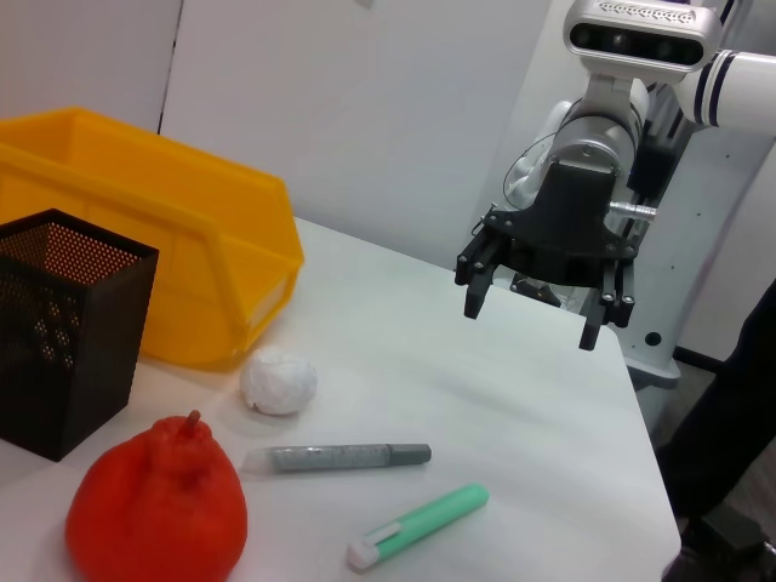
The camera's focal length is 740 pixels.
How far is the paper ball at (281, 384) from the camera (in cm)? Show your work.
Real size ≈ 5.1 cm
Opposite edges: (242, 369), (312, 396)
Apparent size = sqrt((312 - 242)^2 + (396 - 369)^2) = 75 px
Distance = focal length * real size / apparent size = 740 * 5.1 / 75 = 50.3 cm
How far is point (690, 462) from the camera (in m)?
1.513
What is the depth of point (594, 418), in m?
0.649
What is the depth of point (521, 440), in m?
0.578
